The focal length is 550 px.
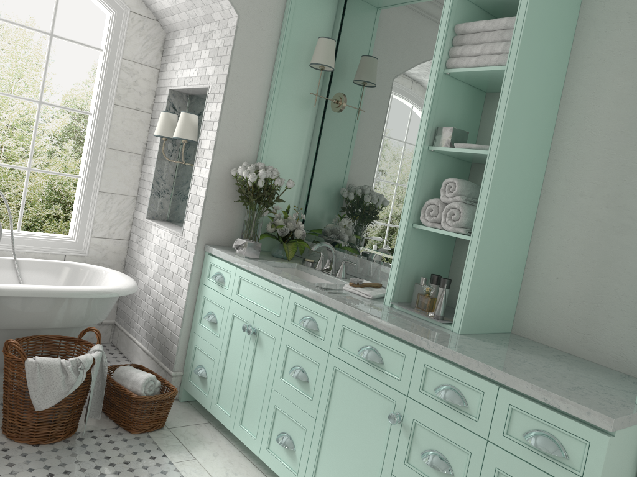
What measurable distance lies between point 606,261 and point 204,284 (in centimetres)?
252

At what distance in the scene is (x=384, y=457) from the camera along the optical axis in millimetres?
2444

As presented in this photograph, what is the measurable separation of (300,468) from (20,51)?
817 centimetres

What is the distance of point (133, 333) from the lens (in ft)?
14.8

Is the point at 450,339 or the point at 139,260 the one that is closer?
the point at 450,339

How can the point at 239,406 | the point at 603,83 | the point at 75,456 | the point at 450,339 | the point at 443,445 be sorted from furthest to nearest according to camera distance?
1. the point at 239,406
2. the point at 75,456
3. the point at 603,83
4. the point at 450,339
5. the point at 443,445

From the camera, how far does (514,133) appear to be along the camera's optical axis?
2.57 meters

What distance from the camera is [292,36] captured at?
13.2 feet

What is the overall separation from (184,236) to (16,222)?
6190 mm

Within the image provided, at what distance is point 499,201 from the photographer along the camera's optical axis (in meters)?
2.58

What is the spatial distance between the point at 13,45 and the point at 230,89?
6362mm

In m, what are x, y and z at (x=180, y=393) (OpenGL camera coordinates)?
(-0.98, -1.27, -3.94)

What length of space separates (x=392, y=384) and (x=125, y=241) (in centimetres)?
311

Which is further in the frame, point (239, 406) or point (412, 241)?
point (239, 406)

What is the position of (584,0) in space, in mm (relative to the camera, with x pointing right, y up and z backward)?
(1322, 1068, -2741)

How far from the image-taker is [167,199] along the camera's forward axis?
4.66 m

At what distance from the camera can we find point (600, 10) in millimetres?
2672

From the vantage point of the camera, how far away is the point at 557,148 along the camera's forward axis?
2.76m

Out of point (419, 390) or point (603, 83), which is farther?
point (603, 83)

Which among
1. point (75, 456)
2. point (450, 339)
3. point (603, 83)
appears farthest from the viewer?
point (75, 456)

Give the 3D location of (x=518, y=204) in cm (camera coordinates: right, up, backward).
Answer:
(97, 6, -268)

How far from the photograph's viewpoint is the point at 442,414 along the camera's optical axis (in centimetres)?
224

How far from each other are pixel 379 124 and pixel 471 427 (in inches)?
85.3
